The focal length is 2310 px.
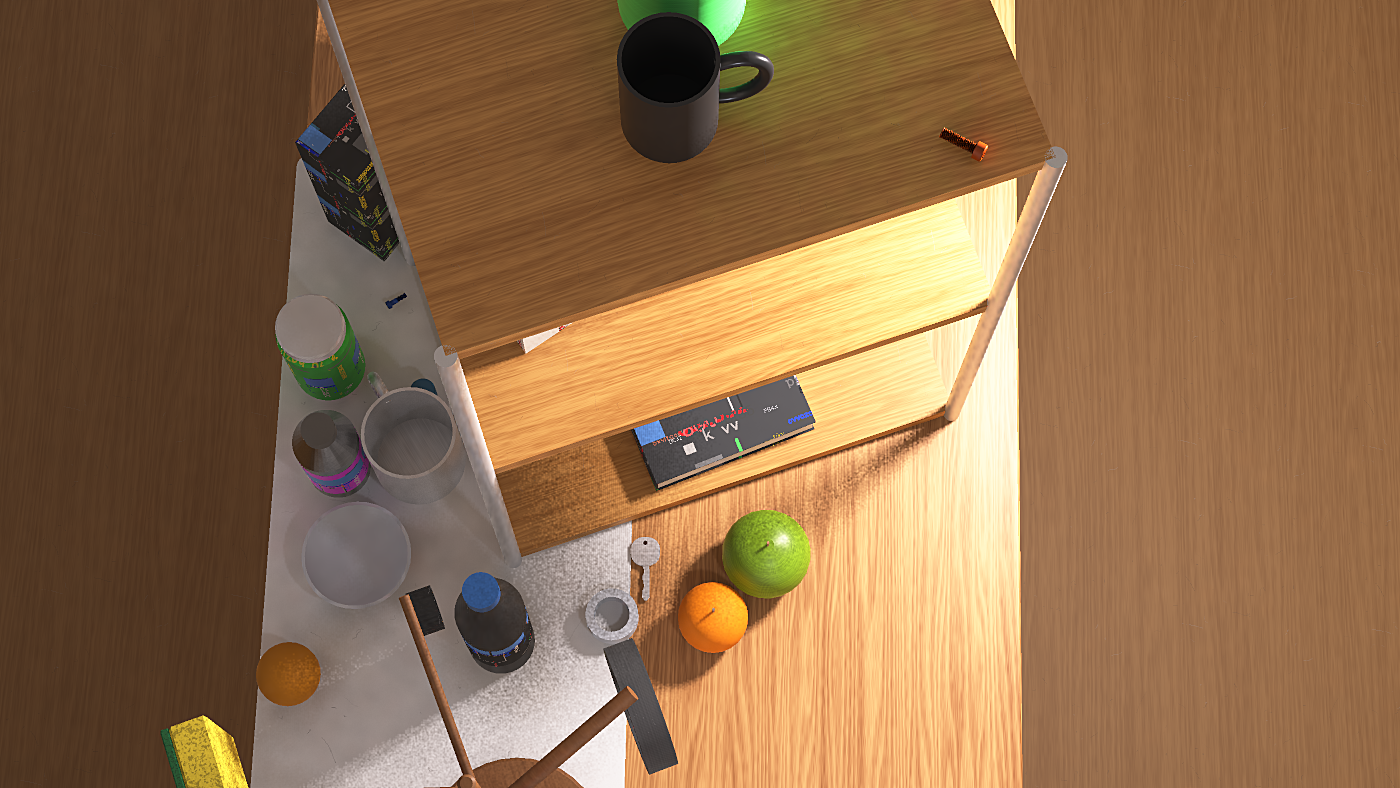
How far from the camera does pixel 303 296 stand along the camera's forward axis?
6.726 feet

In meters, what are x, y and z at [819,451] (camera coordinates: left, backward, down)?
(-0.110, -2.131, 0.053)

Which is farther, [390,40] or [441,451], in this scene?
[441,451]

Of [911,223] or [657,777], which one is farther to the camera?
[657,777]

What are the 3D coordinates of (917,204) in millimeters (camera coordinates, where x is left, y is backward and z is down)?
(-146, -1547, -127)

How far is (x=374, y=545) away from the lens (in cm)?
211.5

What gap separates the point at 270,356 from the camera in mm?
3071

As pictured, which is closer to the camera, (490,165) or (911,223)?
(490,165)

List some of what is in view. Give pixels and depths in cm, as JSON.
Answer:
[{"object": "mug", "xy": [412, 443], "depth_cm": 214.2}, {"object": "bottle", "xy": [331, 453], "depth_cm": 202.9}]

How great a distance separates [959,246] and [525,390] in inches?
14.48

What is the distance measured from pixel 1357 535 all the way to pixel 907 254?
1.38m

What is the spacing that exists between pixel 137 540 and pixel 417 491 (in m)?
1.04

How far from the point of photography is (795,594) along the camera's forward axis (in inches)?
83.10

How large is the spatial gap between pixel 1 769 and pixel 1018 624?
1.45m

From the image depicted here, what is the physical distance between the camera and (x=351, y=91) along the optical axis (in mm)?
1805

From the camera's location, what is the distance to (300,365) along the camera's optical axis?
205.2 centimetres

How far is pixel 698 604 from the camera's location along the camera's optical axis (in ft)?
6.73

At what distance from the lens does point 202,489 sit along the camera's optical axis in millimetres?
3019
